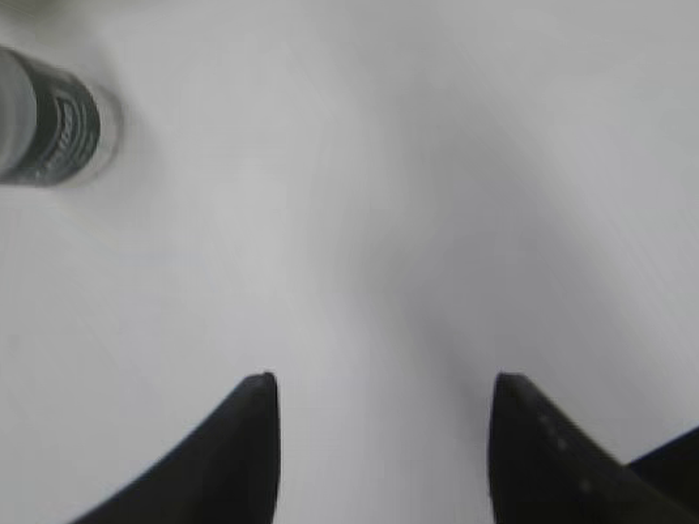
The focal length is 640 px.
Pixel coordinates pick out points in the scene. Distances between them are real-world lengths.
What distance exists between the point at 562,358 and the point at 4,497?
29.1 centimetres

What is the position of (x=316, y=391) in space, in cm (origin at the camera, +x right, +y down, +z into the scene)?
(-1.6, 6.5, 32.7)

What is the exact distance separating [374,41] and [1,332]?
0.774 ft

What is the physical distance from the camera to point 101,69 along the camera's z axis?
32.0 cm

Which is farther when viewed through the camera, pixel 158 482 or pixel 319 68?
pixel 319 68

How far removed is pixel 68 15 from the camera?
0.319 meters

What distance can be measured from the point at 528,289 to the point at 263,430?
0.237m

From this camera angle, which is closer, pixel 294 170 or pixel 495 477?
pixel 495 477

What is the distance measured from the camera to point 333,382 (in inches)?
12.83

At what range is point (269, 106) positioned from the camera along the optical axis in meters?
0.317

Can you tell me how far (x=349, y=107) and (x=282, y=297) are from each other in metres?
0.100

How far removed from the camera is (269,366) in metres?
0.327

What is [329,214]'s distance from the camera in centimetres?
32.0

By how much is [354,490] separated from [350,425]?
3.3cm

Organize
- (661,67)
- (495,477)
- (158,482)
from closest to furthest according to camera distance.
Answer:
1. (158,482)
2. (495,477)
3. (661,67)

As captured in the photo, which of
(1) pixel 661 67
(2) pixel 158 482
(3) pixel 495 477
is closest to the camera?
(2) pixel 158 482

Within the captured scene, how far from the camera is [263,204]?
321mm

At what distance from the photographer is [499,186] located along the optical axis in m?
0.314

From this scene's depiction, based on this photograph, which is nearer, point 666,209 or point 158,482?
point 158,482

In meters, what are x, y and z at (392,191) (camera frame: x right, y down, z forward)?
(0.021, -0.035, 0.317)

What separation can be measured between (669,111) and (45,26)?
307 mm

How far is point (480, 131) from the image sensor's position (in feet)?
1.026

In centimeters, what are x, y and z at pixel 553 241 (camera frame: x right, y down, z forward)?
(10.1, -1.0, 31.5)
